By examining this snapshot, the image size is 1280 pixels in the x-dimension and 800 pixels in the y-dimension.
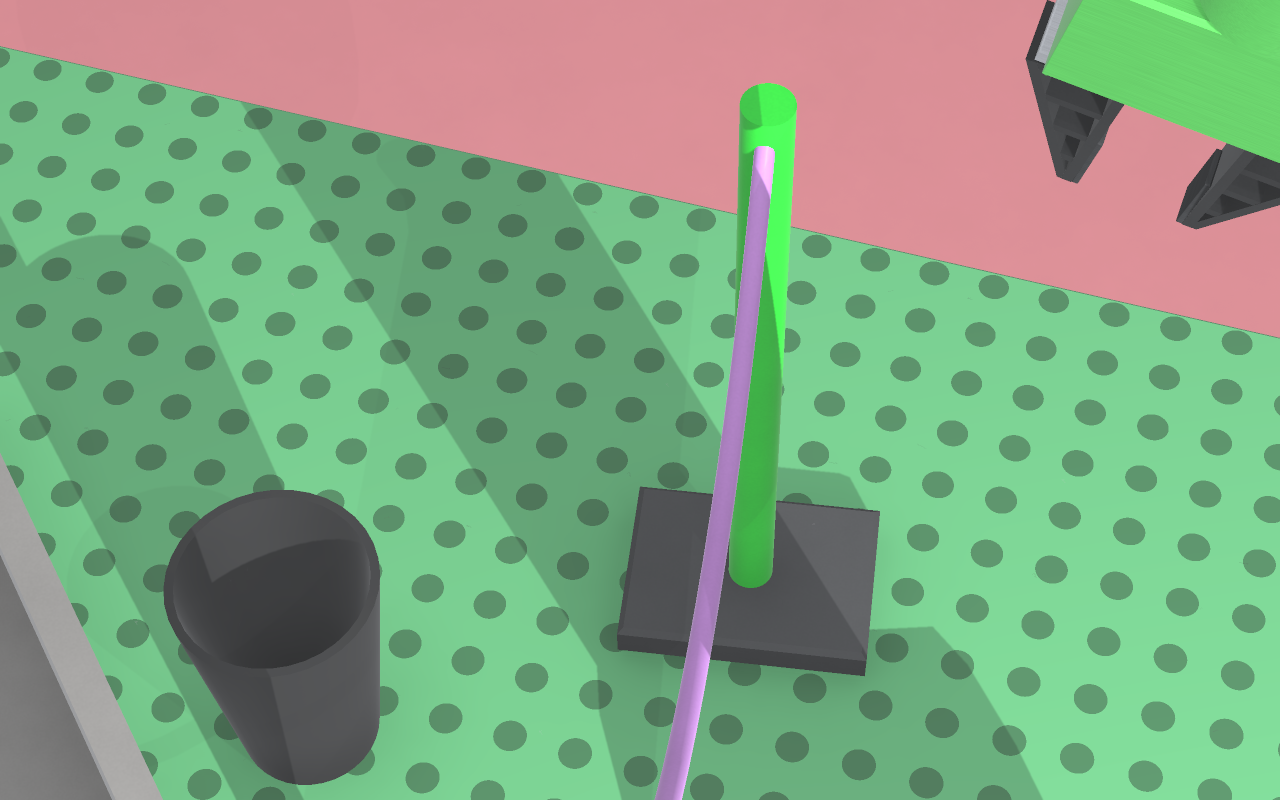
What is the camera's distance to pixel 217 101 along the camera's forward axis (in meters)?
1.026

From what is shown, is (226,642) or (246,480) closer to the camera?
(226,642)

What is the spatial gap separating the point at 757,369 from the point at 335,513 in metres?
0.145

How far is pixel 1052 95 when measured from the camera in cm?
71.5

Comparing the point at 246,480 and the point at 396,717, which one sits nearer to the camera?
the point at 396,717

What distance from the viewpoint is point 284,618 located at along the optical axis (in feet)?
2.792

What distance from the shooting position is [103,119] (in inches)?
40.21

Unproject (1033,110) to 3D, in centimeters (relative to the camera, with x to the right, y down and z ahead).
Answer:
(34.0, -25.0, 215.4)

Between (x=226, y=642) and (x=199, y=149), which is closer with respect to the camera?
(x=226, y=642)

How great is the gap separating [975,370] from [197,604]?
1.024 feet

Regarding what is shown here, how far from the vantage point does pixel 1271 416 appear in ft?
3.049

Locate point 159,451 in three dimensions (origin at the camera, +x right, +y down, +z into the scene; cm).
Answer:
(-17.9, 1.9, 92.9)

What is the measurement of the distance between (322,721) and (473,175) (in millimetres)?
278

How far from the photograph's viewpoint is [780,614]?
0.868 metres

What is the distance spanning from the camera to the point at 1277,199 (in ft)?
2.371

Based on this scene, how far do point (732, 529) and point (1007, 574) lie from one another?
0.362 ft

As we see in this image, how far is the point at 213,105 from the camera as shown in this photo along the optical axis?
1024 mm
